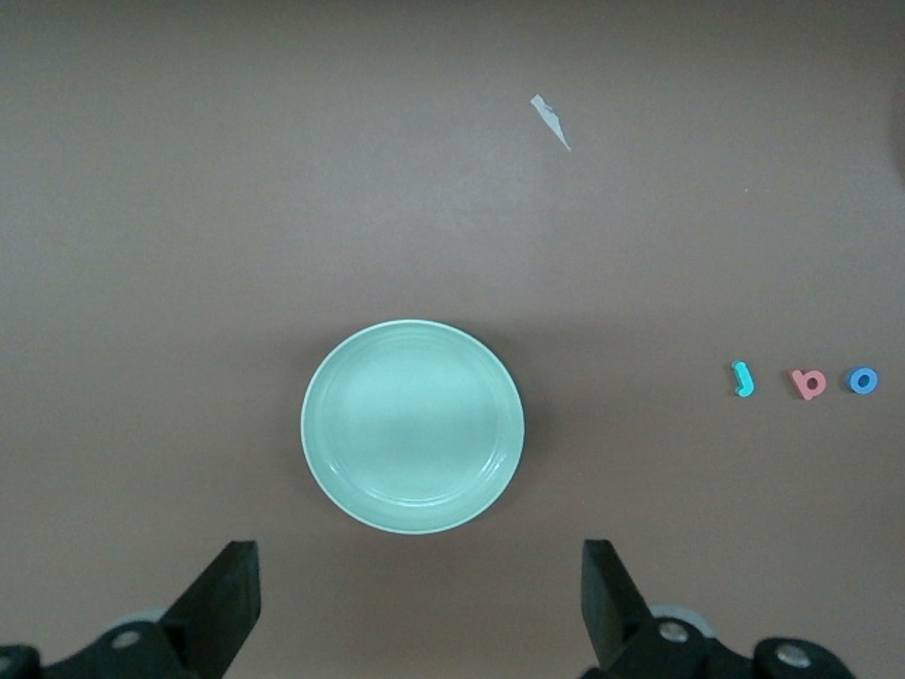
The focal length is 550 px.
[request] How should I move, left or right, to get my gripper in line with the green plate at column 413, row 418?
(A) left
(B) right
[reply] (A)
[request] Find the depth of the green plate.
(A) 50.5 cm
(B) 27.6 cm
(C) 92.6 cm
(D) 15.1 cm
[reply] (A)
